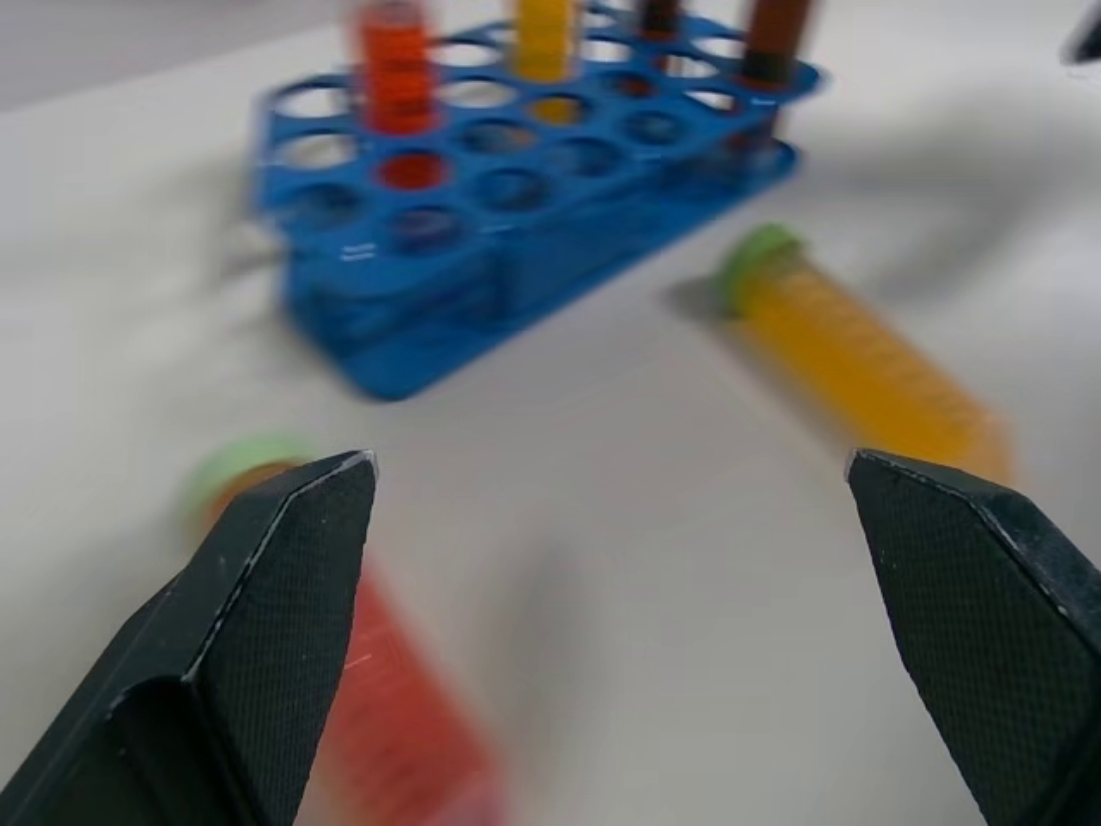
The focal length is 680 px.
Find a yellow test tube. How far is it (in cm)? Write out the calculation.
Position in the image: (881, 388)
Endpoints: (830, 412), (900, 336)
Size in pixels = √((900 - 830)² + (412 - 336)²) = 103 px
Actual size ≈ 3.1 cm
Depth = focal length × actual size / size in pixels = 680 × 3.1 / 103 = 20.5 cm
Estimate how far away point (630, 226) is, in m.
0.26
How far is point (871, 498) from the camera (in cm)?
9.7
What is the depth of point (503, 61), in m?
0.28
